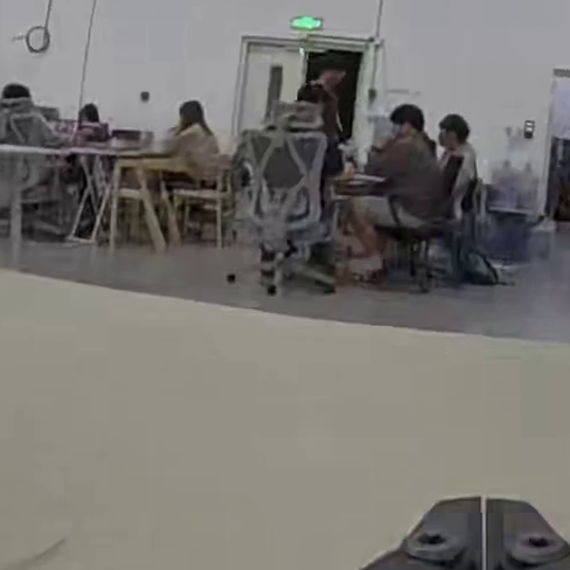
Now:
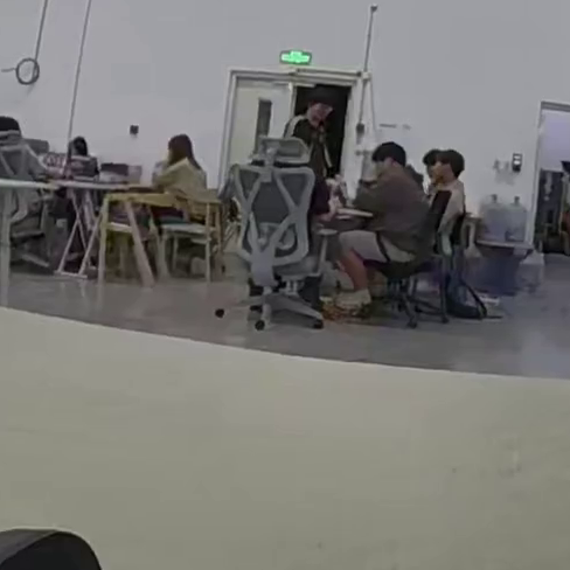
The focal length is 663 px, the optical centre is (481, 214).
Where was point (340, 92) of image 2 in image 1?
[352, 58]
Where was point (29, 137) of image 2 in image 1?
[40, 104]
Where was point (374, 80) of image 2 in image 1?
[385, 45]
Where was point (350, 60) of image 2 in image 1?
[362, 26]
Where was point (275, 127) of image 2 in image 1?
[286, 93]
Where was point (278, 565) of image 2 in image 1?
[301, 524]
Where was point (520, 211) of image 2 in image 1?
[531, 179]
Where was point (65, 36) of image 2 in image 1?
[76, 4]
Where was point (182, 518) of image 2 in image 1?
[203, 477]
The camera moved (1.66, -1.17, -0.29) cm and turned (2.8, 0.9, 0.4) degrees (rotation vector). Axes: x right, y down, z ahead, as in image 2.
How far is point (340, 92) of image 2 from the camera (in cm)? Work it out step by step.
Same point in image 1: (352, 58)
Lens distortion: small
Corrected for the turn = (352, 58) rotated by (-2.8, -0.9, -0.4) degrees = (342, 92)
Disparity in x = 342 - 340 = 2 px, too small to triangulate
Depth: about 719.2 cm
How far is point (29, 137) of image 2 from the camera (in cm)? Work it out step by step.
Same point in image 1: (40, 104)
Lens distortion: too large to triangulate
Depth: about 670.2 cm
